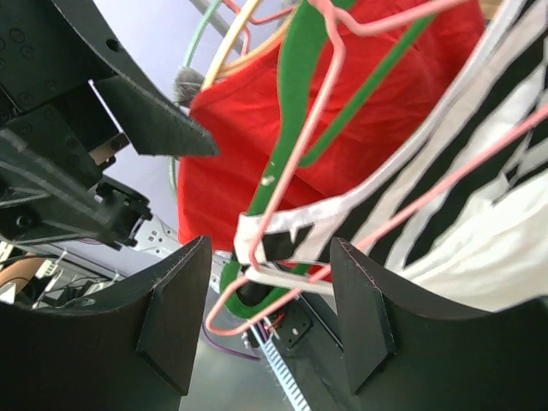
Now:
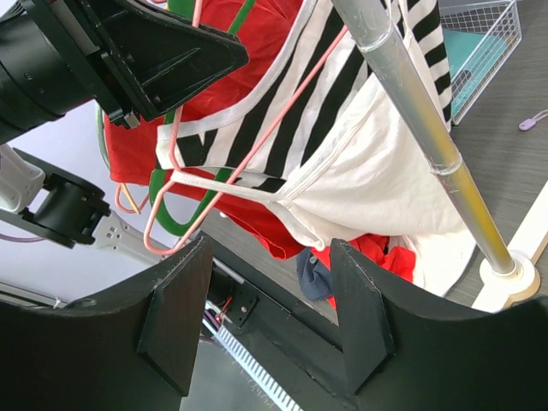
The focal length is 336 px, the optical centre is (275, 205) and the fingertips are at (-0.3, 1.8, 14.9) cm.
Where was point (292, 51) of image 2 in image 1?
[433, 129]
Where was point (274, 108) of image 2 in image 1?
[391, 195]
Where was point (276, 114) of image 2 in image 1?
[393, 202]
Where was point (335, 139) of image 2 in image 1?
[460, 243]
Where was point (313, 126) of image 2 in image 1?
[434, 213]
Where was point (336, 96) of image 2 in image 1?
[473, 180]
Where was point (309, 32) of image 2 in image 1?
[463, 102]
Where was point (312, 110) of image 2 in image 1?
[437, 195]
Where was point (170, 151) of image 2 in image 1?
[250, 248]
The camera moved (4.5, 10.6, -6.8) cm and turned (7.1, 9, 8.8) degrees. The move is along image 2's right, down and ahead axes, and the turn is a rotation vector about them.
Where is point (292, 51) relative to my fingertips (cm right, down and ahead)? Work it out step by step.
In image 1: (433, 129)
Lens distortion: small
With the camera's turn undone = (433, 129) rotated by (-7.1, -9, -8.8) degrees = (361, 157)
Shift in y = 157 - 51 = 106 px
Pixels from centre = 157 - 205 = -48 px
Depth = (focal length * move down - pixels from centre * move ahead) / shift = (336 * 10.6 - (-48) * (-6.8)) / 106 = (3561.6 - 326.4) / 106 = 3235.2 / 106 = 30.5 cm
Right of the camera = (x - centre x) * depth / focal length = (292 - 275) * 30.5 / 336 = 1.5 cm
Down from the camera = (y - centre y) * depth / focal length = (51 - 205) * 30.5 / 336 = -14.0 cm
From the fingertips = (right, down, depth) - fingertips = (1.5, -14.0, 30.5) - (-0.3, 1.8, 14.9) = (1.8, -15.8, 15.6) cm
Between the fingers? no
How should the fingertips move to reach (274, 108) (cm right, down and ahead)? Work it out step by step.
In image 1: (391, 195)
Lens distortion: small
With the camera's turn undone = (391, 195) rotated by (-7.1, -9, -8.8) degrees = (335, 223)
Shift in y = 223 - 108 = 115 px
Pixels from centre = 223 - 205 = 18 px
Depth = (focal length * move down - pixels from centre * move ahead) / shift = (336 * 10.6 - 18 * (-6.8)) / 115 = (3561.6 - (-122.4)) / 115 = 3684 / 115 = 32.0 cm
Right of the camera = (x - centre x) * depth / focal length = (274 - 275) * 32.0 / 336 = -0.1 cm
Down from the camera = (y - centre y) * depth / focal length = (108 - 205) * 32.0 / 336 = -9.2 cm
From the fingertips = (right, down, depth) - fingertips = (-0.1, -9.2, 32.0) - (-0.3, 1.8, 14.9) = (0.2, -11.0, 17.1) cm
Between the fingers? no
